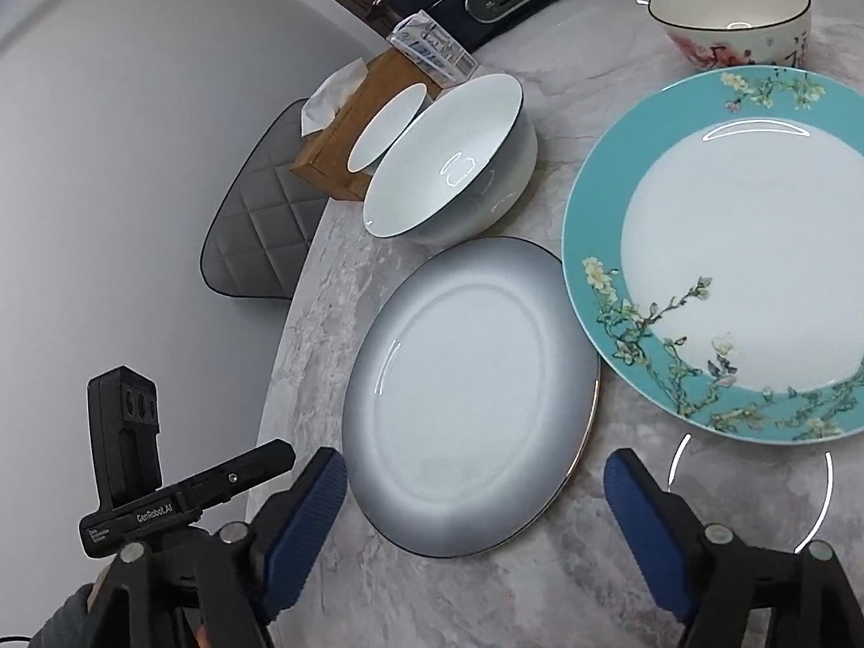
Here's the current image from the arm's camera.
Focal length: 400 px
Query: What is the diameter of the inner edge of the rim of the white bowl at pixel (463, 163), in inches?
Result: 6 inches.
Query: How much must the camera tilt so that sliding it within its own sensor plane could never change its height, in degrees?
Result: 52 degrees.
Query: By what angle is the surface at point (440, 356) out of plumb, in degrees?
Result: 85 degrees.
